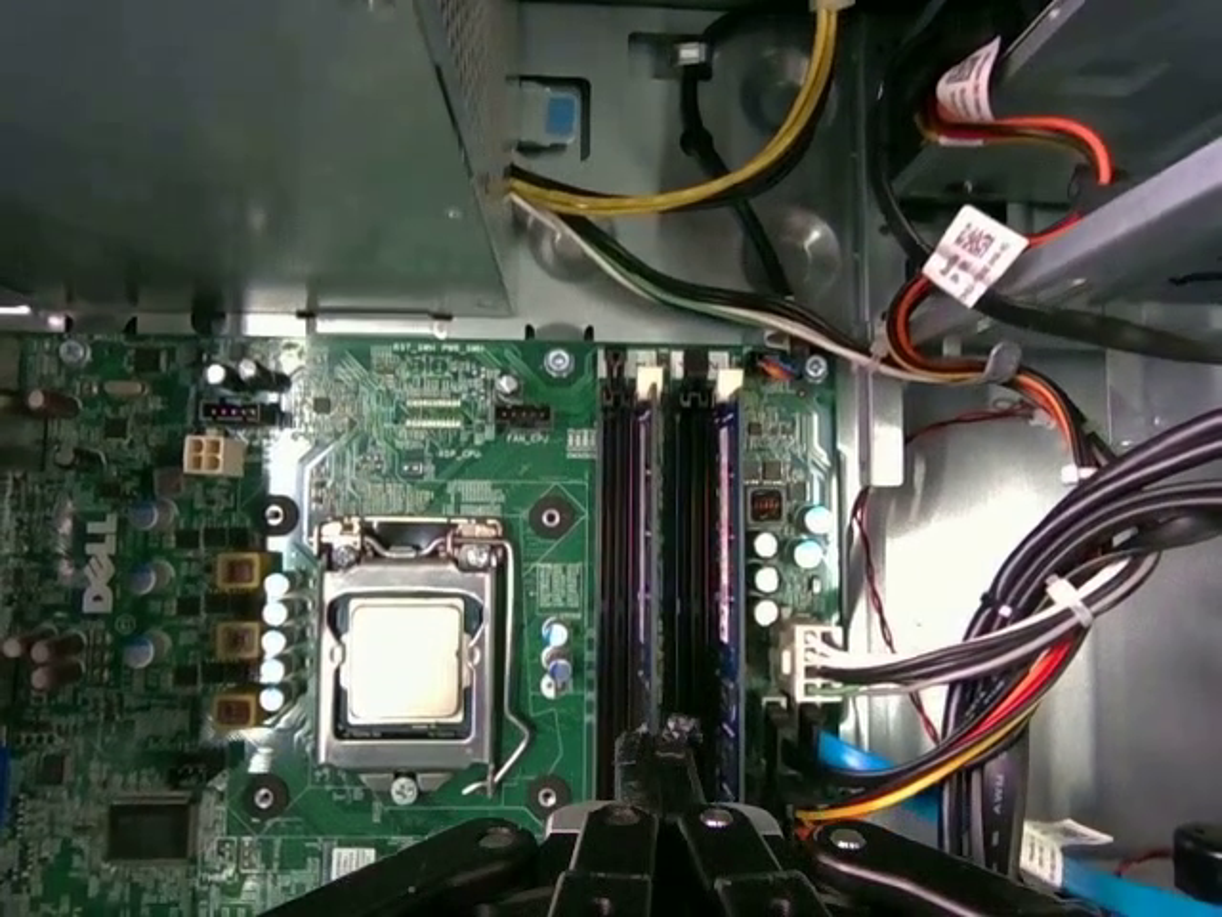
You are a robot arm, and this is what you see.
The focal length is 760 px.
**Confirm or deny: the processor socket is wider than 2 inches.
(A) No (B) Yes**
A

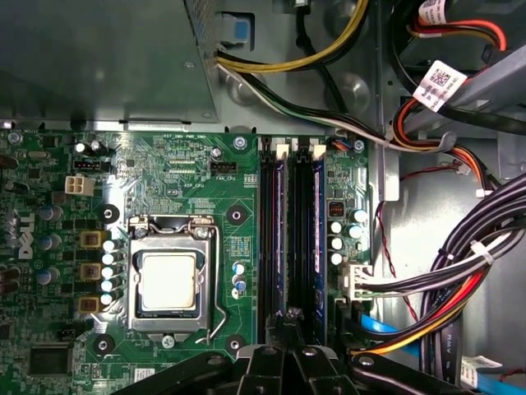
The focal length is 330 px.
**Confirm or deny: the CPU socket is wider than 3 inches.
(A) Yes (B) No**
B

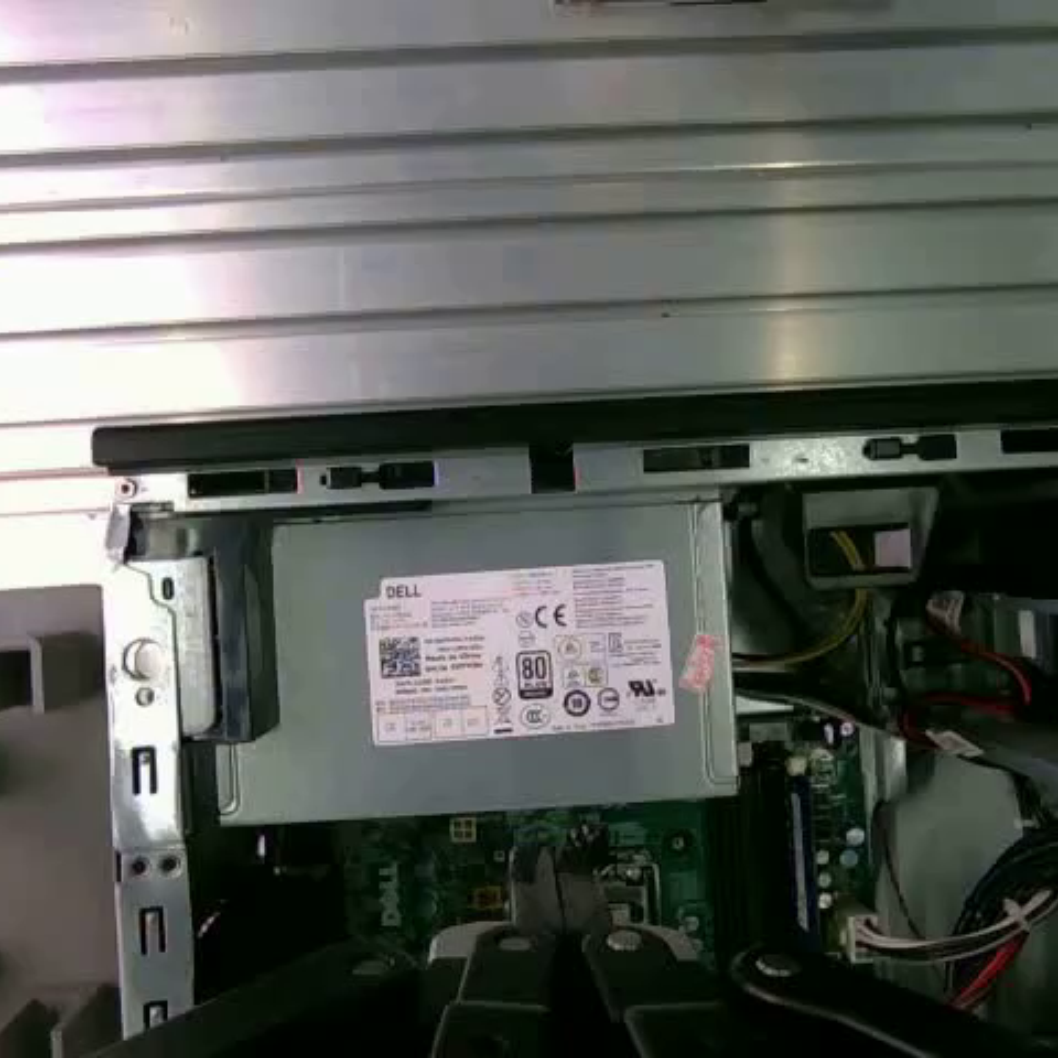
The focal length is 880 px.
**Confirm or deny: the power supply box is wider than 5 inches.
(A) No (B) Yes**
A

